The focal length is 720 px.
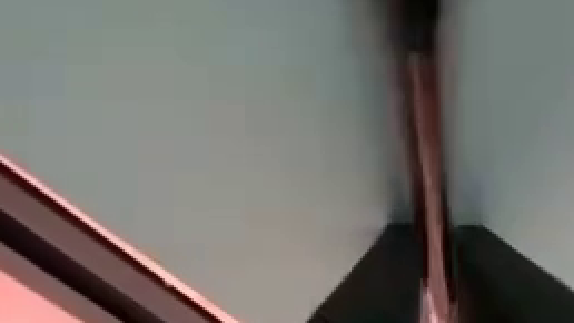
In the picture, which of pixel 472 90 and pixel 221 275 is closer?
pixel 472 90

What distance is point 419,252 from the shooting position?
0.10 metres

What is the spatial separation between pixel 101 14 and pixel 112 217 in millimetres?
31

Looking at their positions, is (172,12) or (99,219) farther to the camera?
(99,219)

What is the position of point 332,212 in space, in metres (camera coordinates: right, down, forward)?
(0.006, 0.007, 0.093)

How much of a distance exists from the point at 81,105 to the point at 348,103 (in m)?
0.03

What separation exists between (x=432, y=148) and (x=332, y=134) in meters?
0.01

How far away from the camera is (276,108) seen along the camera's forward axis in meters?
0.08

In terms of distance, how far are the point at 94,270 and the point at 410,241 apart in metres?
0.05

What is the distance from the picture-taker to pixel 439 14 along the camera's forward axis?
7.3 centimetres

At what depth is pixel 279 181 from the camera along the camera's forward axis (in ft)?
0.30

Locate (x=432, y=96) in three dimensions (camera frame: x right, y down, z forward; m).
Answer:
(0.016, -0.007, 0.080)

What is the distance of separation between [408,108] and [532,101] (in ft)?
0.05

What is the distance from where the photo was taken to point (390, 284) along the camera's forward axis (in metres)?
0.08

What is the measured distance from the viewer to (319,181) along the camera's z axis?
90 millimetres

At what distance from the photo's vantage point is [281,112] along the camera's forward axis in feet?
0.27

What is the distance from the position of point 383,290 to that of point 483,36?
0.099ft

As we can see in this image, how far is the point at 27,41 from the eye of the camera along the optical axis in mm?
83

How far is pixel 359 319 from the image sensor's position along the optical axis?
0.07m

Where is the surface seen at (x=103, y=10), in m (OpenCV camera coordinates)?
(-0.019, -0.016, 0.079)
